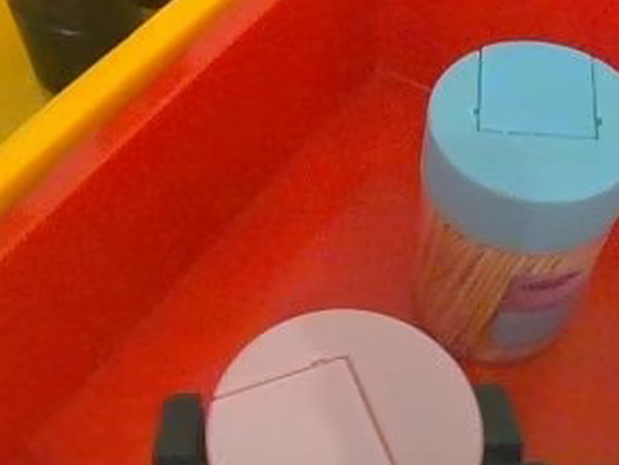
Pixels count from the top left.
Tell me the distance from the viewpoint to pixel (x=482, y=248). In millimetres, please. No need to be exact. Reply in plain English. The estimated depth of pixel (x=482, y=248) from the camera is 192 mm.
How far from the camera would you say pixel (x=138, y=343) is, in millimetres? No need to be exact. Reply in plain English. The camera depth at pixel (x=138, y=343) is 248 mm.
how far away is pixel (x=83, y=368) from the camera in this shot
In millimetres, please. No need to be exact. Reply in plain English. Seen from the camera, pixel (x=83, y=368) lies at a depth of 236 mm.
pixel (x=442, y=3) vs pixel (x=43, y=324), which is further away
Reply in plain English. Of the pair pixel (x=442, y=3) and pixel (x=43, y=324), the one farther out is pixel (x=442, y=3).
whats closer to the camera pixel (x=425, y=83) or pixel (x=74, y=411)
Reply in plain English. Of pixel (x=425, y=83) and pixel (x=74, y=411), nearest the camera position is pixel (x=74, y=411).
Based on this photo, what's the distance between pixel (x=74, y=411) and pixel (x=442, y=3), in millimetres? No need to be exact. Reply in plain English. The 3D distance between pixel (x=74, y=411) and pixel (x=442, y=3) comes to 170 mm.
